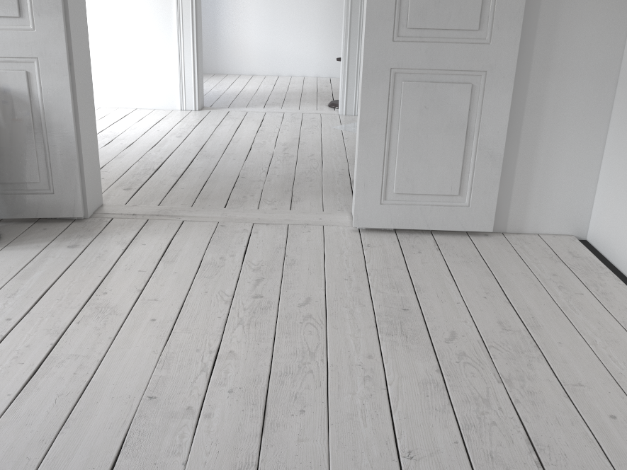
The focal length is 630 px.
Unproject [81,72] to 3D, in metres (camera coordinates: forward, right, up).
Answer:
(2.91, -1.08, 0.76)

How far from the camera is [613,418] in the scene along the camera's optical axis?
175 centimetres

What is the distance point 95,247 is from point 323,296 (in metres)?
1.07

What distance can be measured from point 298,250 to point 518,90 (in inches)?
48.2

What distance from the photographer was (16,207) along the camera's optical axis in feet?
9.67

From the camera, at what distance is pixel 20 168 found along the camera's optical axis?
288 centimetres

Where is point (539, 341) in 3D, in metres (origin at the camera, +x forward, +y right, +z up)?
(2.12, 0.75, -0.36)

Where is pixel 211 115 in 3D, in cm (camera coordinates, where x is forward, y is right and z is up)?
(571, -93, 110)

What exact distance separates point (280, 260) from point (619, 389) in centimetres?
135

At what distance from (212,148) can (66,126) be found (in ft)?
5.66

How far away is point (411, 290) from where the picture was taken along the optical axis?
2448mm

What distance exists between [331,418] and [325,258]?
1083mm

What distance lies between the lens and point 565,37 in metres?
2.75

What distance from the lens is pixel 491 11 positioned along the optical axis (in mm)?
2657

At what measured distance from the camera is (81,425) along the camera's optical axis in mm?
1629

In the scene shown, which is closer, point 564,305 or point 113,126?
point 564,305

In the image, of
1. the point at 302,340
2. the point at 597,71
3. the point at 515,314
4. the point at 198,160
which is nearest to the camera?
the point at 302,340

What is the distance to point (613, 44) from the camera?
2764 millimetres

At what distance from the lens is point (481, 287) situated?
249 centimetres

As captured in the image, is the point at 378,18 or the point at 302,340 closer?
the point at 302,340

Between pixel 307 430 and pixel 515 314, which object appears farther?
pixel 515 314

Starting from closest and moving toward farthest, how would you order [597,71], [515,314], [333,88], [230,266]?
[515,314] < [230,266] < [597,71] < [333,88]

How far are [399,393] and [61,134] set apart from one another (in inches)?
77.7
